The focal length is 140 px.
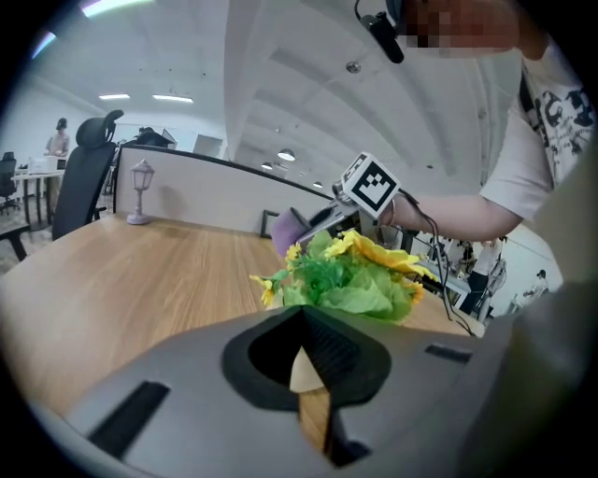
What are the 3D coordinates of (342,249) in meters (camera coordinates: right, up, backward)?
(0.042, -0.013, -0.132)

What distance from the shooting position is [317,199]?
2.148ft

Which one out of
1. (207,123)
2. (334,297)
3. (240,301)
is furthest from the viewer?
(207,123)

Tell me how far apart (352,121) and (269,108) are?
2.298 metres

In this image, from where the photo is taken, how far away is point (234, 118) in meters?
2.375

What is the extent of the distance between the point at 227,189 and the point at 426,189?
5747mm

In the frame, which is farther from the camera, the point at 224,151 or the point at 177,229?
the point at 224,151

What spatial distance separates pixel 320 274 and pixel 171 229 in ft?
1.538

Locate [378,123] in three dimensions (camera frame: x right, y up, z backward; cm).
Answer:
(201.6, 286.6, -270.0)

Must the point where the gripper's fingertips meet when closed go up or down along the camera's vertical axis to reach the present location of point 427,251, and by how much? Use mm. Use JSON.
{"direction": "down", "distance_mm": 213}

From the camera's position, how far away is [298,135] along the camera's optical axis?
4213 millimetres

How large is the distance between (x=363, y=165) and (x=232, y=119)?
364.1 cm

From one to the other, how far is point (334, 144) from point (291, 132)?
60.04 inches

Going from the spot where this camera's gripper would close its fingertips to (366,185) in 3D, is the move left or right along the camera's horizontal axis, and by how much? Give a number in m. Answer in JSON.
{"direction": "right", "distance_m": 0.084}

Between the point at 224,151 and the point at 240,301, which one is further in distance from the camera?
the point at 224,151

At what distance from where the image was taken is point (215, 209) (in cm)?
47.5

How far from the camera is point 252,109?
3105 millimetres

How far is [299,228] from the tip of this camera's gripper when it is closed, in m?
0.149

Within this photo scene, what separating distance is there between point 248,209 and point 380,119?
4.021 metres

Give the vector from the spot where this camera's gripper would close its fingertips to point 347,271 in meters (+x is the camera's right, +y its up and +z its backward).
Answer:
(0.036, 0.021, -0.015)

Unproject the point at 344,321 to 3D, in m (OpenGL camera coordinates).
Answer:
(0.028, -0.053, -0.077)

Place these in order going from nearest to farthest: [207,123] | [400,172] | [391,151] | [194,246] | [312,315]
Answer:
[312,315], [194,246], [207,123], [391,151], [400,172]

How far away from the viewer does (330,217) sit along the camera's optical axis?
0.755 ft

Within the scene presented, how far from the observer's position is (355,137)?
3621mm

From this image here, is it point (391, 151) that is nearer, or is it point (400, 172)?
point (391, 151)

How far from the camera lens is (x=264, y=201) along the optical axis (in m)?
0.550

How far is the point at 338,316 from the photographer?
8.6cm
